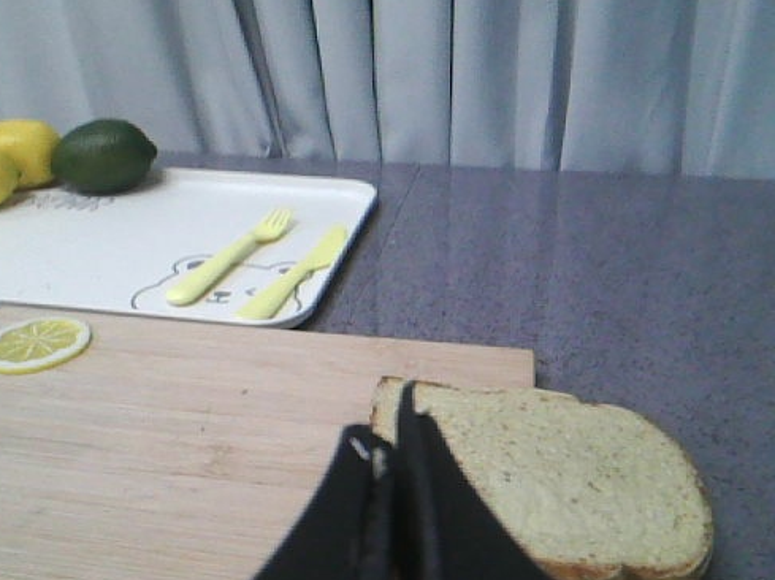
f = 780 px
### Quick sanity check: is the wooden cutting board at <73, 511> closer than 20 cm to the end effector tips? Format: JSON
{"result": false}

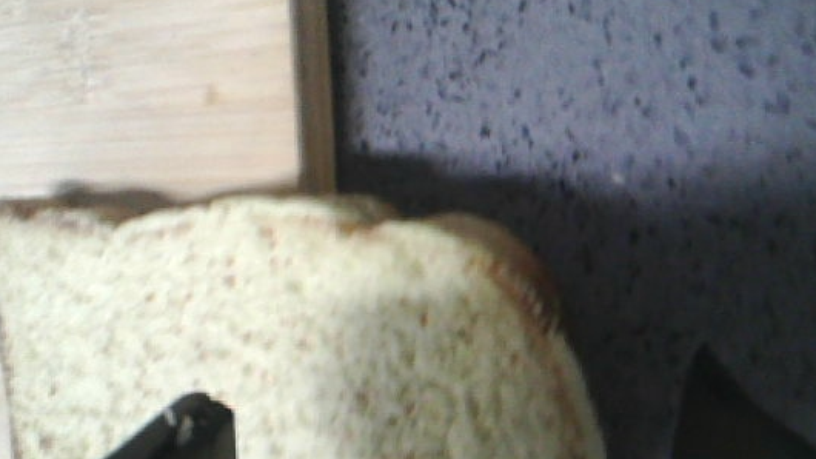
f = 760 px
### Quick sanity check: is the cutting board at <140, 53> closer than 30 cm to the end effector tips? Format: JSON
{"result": true}

